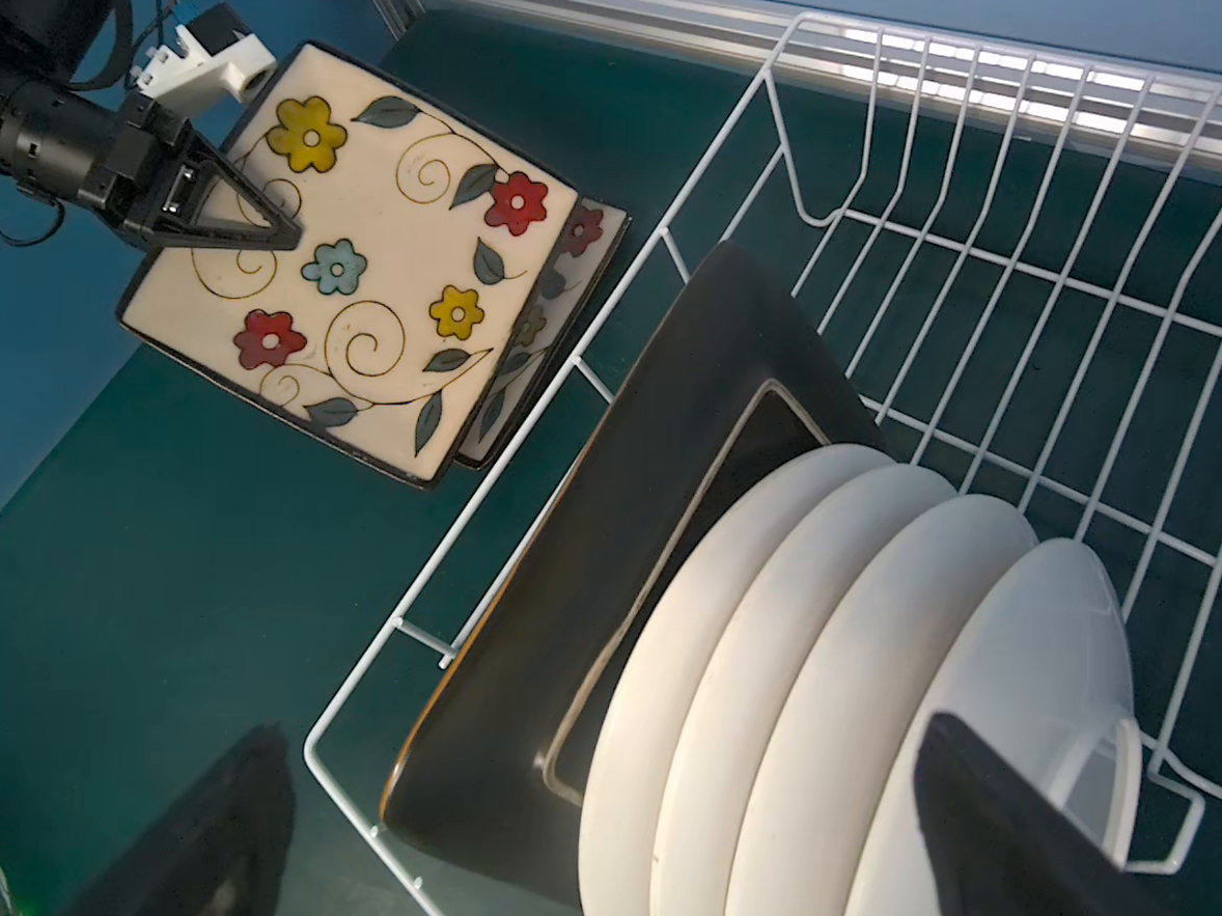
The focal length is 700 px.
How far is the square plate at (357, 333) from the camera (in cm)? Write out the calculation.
Physical size ≈ 20.9 cm
Edges: (268, 410), (438, 104)
Apparent size = √((438 - 268)² + (410 - 104)²) = 350 px
Depth = focal length × physical size / apparent size = 700 × 20.9 / 350 = 41.8 cm
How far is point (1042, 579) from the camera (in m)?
0.21
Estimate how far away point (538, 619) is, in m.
0.20
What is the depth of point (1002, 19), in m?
0.42
